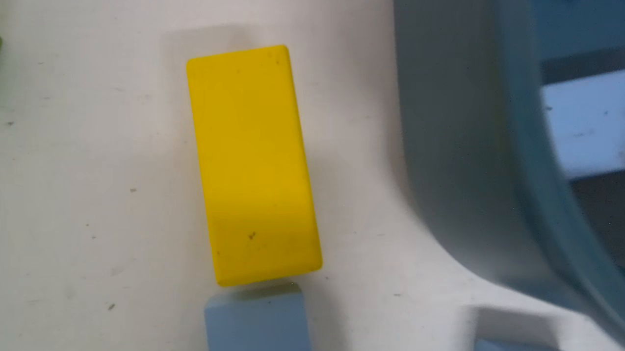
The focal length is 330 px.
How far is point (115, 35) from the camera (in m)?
0.117
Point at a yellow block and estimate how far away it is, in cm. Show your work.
Position in the image: (250, 144)
Endpoints: (236, 52), (270, 278)
Span in pixels = √((270 − 236)² + (278 − 52)²) = 229 px
Real span ≈ 5.7 cm
Depth = focal length × real span / span in pixels = 330 × 5.7 / 229 = 8.2 cm
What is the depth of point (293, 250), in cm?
8.4
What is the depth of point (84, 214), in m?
0.112
